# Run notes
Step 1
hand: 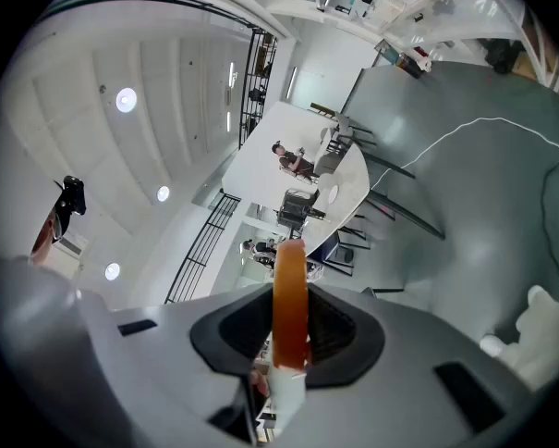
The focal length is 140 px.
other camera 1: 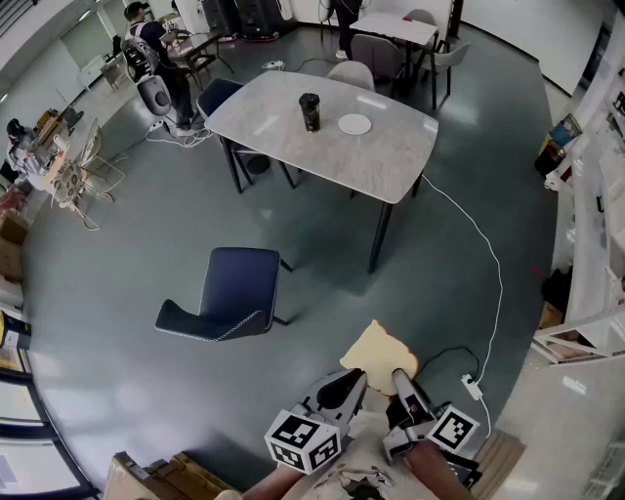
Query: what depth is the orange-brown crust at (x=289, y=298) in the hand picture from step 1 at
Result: That's 0.3 ft.
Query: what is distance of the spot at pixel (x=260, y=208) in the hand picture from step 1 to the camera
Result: It's roughly 20.3 ft from the lens.
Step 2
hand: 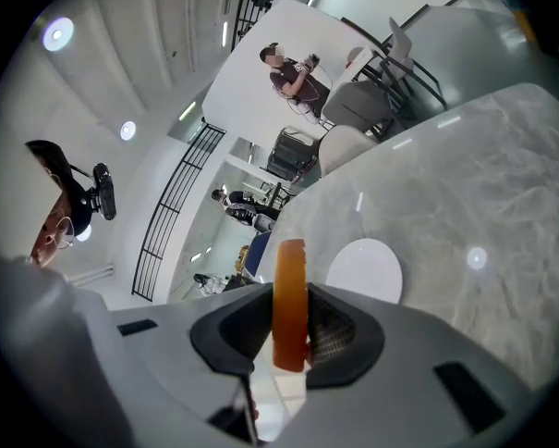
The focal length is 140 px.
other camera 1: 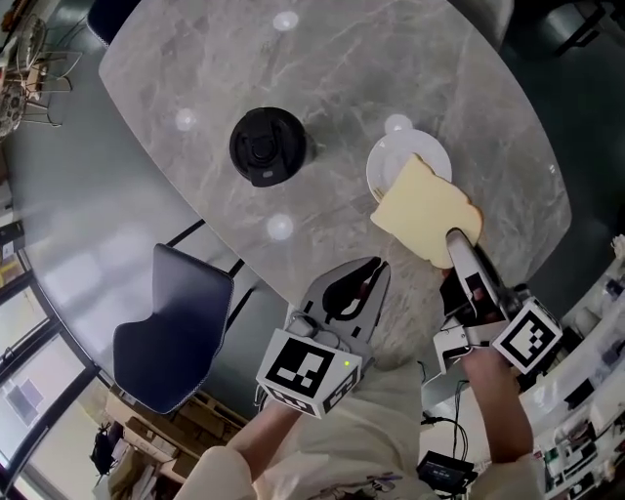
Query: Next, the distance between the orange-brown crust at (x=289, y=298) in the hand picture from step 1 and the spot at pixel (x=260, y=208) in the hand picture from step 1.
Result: 20.4 ft or so.
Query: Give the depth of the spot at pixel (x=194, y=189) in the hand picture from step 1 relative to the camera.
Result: The depth is 17.7 ft.
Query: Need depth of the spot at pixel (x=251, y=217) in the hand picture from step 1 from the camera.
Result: 17.4 ft from the camera.
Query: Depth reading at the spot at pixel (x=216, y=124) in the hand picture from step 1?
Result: Estimated at 19.1 ft.
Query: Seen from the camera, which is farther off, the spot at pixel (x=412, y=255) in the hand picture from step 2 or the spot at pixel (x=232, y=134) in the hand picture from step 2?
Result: Probably the spot at pixel (x=232, y=134) in the hand picture from step 2.
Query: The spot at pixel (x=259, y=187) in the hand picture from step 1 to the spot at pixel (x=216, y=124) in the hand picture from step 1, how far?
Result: I'd say 15.2 ft.
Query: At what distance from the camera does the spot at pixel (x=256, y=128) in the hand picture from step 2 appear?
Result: It's about 10.7 ft away.
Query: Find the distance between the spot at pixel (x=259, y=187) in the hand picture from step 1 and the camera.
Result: It's roughly 15.8 ft from the lens.
